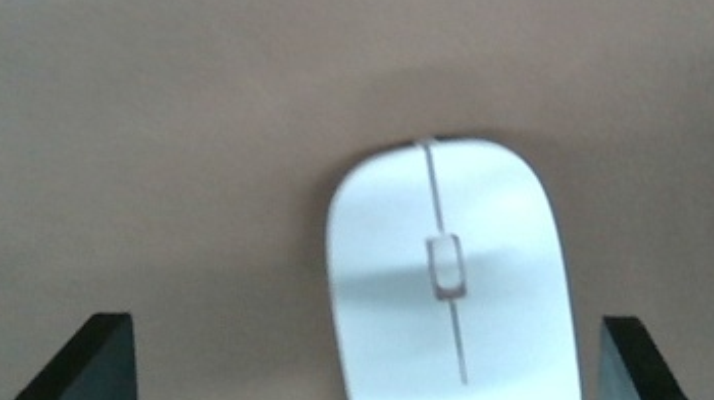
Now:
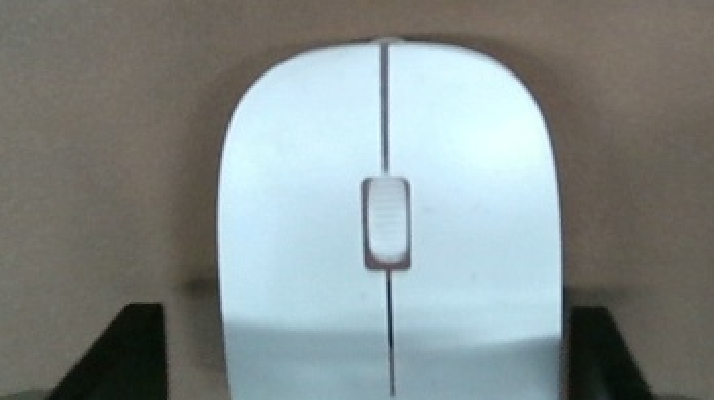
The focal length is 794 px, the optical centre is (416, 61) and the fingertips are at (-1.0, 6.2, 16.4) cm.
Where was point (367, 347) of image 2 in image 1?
[443, 352]
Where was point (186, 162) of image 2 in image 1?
[291, 228]
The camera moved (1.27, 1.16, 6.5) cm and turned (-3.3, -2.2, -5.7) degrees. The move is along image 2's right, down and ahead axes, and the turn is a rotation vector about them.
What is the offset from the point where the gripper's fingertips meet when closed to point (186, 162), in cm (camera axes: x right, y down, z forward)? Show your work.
In image 1: (291, 228)
Lens distortion: small
With the camera's turn undone = (291, 228) rotated by (3.3, 2.2, 5.7) degrees = (310, 169)
Disparity in x = 310 - 186 = 124 px
Pixels from centre = 310 - 416 = -106 px
Depth = (focal length * move right - pixels from centre * move ahead) / disparity = (794 * 1.27 - (-106) * 6.5) / 124 = (1008.38 - (-689)) / 124 = 1697.38 / 124 = 13.7 cm
Right of the camera = (x - centre x) * depth / focal length = (186 - 416) * 13.7 / 794 = -4.0 cm
Down from the camera = (y - centre y) * depth / focal length = (162 - 61) * 13.7 / 794 = 1.7 cm
From the fingertips = (right, down, depth) - fingertips = (-4.0, 1.7, 13.7) - (-1.0, 6.2, 16.4) = (-3.0, -4.5, -2.7) cm
Is that point where the fingertips would close? no
